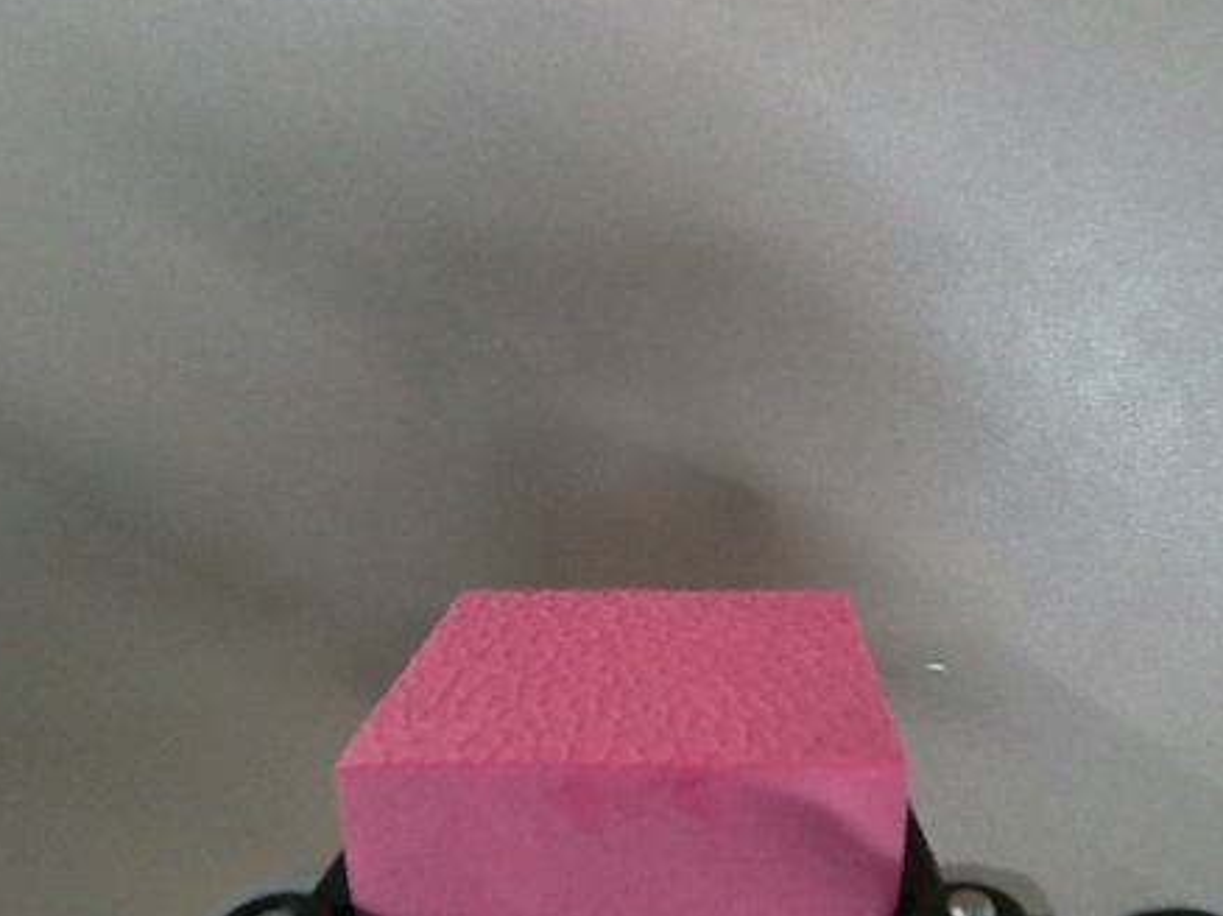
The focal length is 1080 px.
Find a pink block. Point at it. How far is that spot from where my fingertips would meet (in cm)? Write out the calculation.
Where the fingertips would meet: at (650, 800), depth ≈ 16.4 cm
Pink block: at (624, 805), depth ≈ 11.1 cm
Forward = object depth - fingertip depth = 11.1 - 16.4 = -5.3 cm
Right of the fingertips ≈ 0.1 cm
Down from the fingertips ≈ -1.8 cm
Distance = √(forward² + right² + down²) = √((-5.3)² + 0.1² + (-1.8)²) = 5.6 cm
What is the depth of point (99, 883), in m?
0.248
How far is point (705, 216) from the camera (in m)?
0.214
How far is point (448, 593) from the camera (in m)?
0.230
